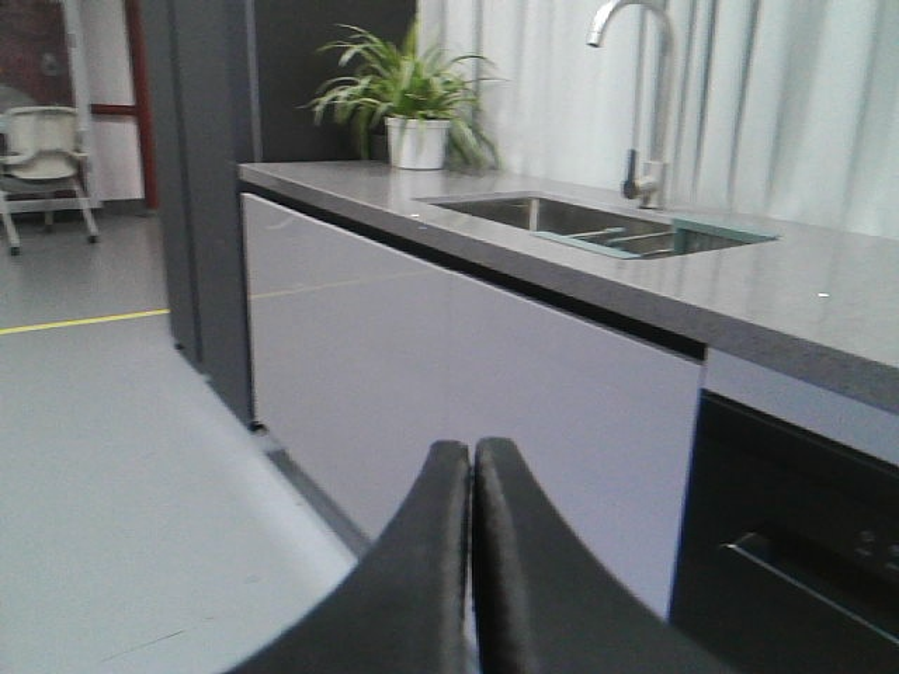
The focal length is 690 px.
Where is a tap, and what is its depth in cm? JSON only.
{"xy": [648, 188], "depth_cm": 136.5}
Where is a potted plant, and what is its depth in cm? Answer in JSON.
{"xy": [408, 90], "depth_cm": 182.1}
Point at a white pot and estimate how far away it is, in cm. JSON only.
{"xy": [416, 141], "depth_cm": 187.8}
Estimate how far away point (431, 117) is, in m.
1.87
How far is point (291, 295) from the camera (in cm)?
171.2
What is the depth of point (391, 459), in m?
1.43
